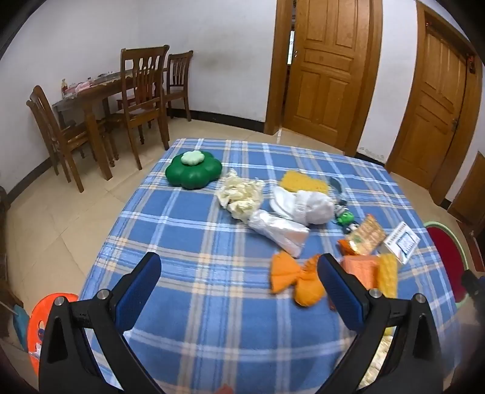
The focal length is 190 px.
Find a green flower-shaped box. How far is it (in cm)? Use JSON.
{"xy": [189, 177], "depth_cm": 27.8}
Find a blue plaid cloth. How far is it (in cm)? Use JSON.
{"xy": [211, 326], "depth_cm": 14.5}
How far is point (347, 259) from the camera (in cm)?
15.5
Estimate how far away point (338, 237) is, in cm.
23.0
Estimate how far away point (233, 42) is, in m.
1.397
